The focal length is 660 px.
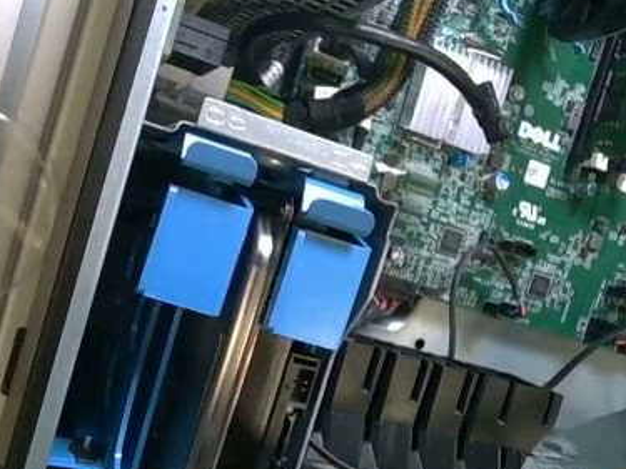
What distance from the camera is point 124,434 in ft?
0.56

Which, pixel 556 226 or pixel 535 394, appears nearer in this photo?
pixel 535 394

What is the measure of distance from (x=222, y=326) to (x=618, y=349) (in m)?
0.29

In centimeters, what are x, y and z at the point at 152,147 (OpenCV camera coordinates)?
(-3.7, -2.0, 15.0)

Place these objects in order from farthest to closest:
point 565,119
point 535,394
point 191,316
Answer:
point 565,119, point 535,394, point 191,316

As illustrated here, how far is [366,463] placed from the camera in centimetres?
23.4

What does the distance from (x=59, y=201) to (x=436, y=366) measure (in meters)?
0.18

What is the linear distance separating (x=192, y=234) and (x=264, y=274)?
0.072 ft

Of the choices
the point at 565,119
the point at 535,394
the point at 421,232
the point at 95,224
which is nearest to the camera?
the point at 95,224

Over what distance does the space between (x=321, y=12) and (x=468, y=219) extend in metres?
0.15

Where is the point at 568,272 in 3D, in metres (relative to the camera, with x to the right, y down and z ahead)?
(0.133, 0.021, 0.365)

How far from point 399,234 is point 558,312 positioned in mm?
106

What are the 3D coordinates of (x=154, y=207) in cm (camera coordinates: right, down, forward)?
(-3.7, -0.6, 15.1)

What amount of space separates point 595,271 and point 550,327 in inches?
1.55

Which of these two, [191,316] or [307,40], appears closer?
[191,316]

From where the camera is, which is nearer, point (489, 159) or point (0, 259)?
point (0, 259)

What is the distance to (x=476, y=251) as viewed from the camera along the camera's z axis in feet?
1.12

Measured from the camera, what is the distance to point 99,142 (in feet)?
0.42

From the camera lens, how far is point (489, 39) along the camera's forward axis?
33.3 centimetres

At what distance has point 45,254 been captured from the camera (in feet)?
0.94

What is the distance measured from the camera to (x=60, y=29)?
0.927 feet

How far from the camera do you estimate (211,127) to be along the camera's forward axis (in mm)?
147

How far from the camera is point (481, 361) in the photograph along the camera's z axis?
1.213 feet
